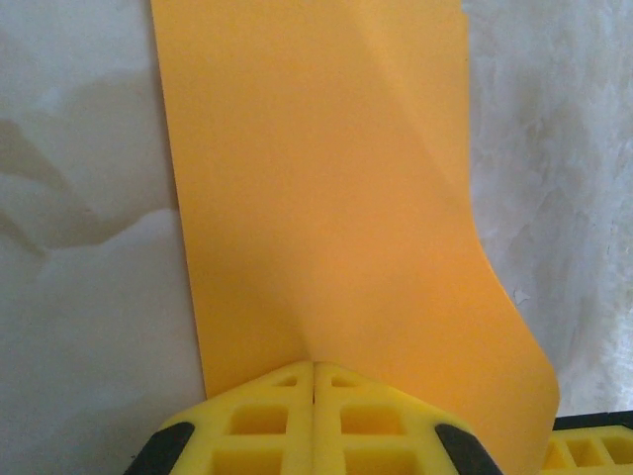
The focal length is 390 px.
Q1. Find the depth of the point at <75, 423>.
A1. 65 millimetres

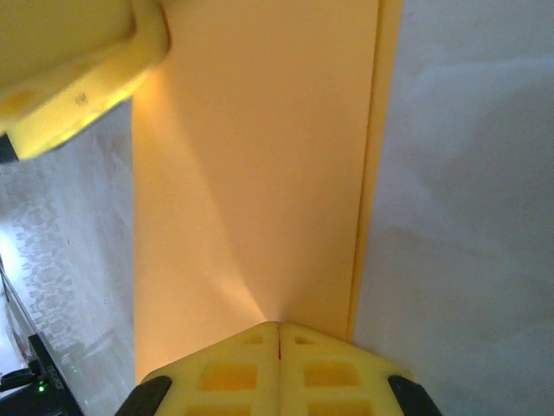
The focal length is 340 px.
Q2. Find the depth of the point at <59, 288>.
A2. 289 millimetres

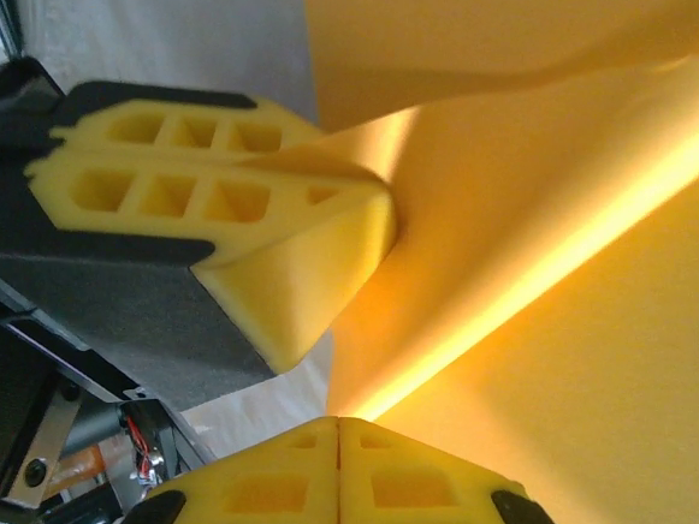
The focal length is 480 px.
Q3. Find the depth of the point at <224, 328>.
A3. 83 millimetres

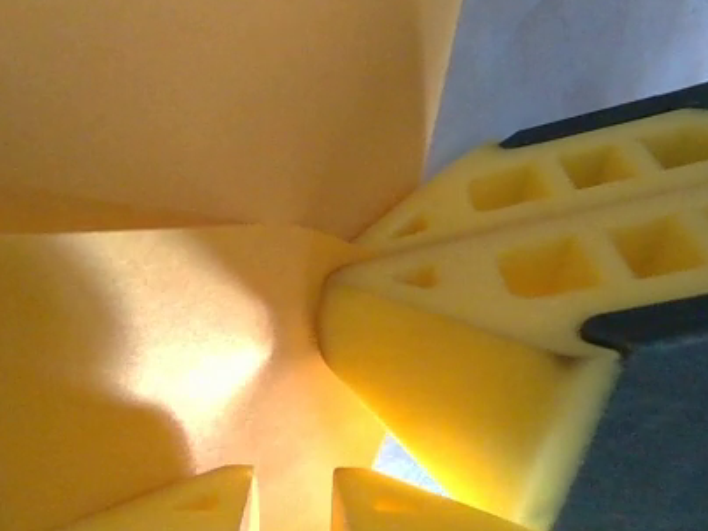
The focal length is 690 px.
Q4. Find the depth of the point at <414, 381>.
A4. 89 millimetres

